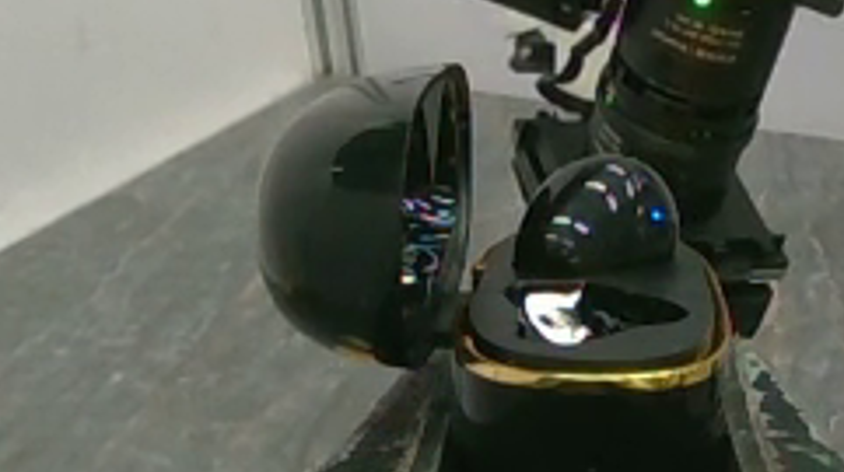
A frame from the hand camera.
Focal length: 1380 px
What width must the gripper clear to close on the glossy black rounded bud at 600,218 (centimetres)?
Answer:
approx. 1.4 cm
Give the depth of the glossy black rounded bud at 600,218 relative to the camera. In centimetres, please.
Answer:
approx. 12.6 cm
